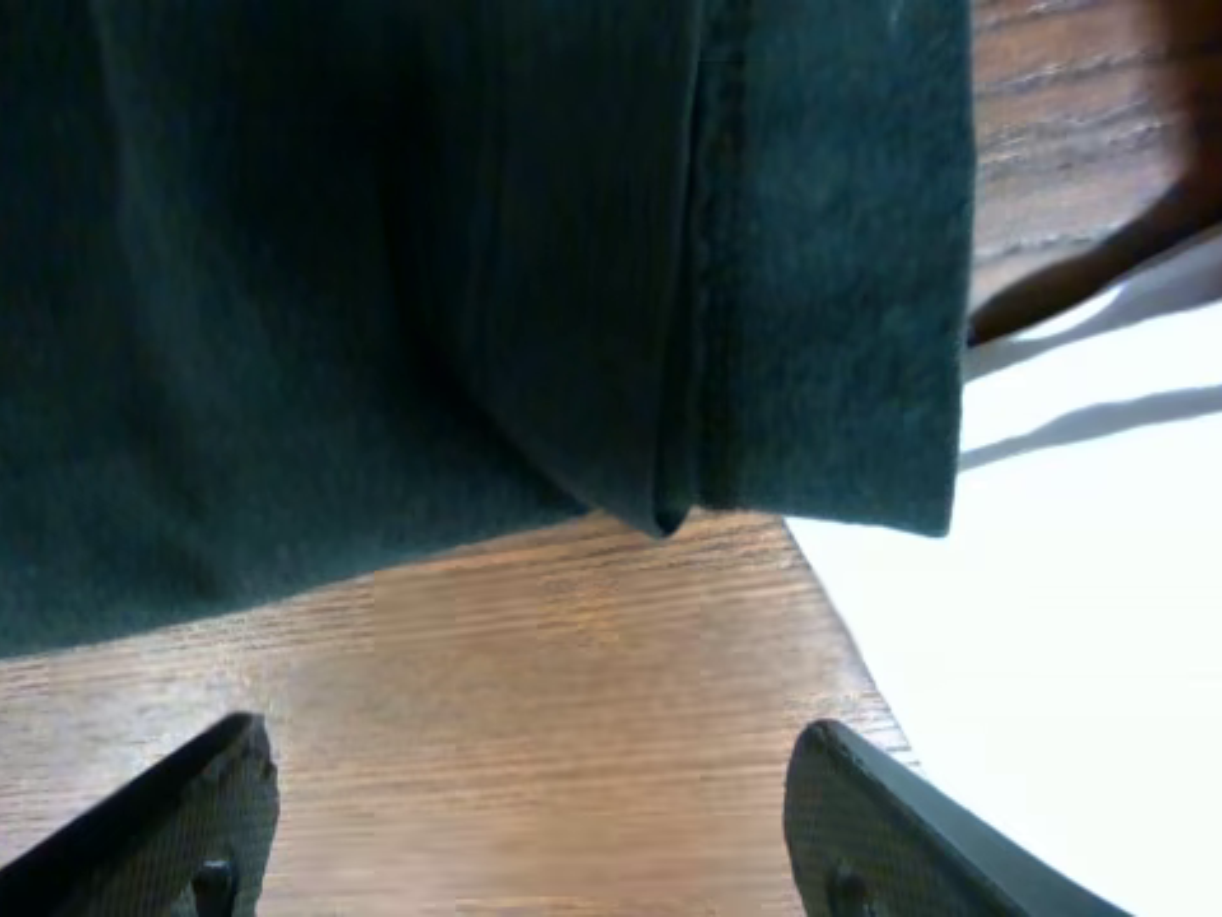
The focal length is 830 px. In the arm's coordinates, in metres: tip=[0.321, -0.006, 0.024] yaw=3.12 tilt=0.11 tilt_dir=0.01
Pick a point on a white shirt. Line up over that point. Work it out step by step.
White shirt: pixel (1149, 589)
Where the gripper would land: (555, 590)
Gap right in the image ~ 0.074 m
Gap up in the image ~ 0.016 m
Image right, in the arm's axes = (cos(yaw), sin(yaw)) = (cos(3.12), sin(3.12)) = (-1.000, 0.022)
Image up, in the arm's axes = (-sin(yaw), cos(yaw)) = (-0.022, -1.000)
Move = gap right * image right + gap up * image up = 0.074 * (-1.000, 0.022) + 0.016 * (-0.022, -1.000) = (-0.074, -0.014) m
New position = tip + move = (0.321, -0.006) + (-0.074, -0.014) = (0.247, -0.020) m
Length of the move = sqrt((-0.074)**2 + (-0.014)**2) = 0.075 m
Lined up to begin with (within 0.02 m)? 0.075 >= 0.02, so no
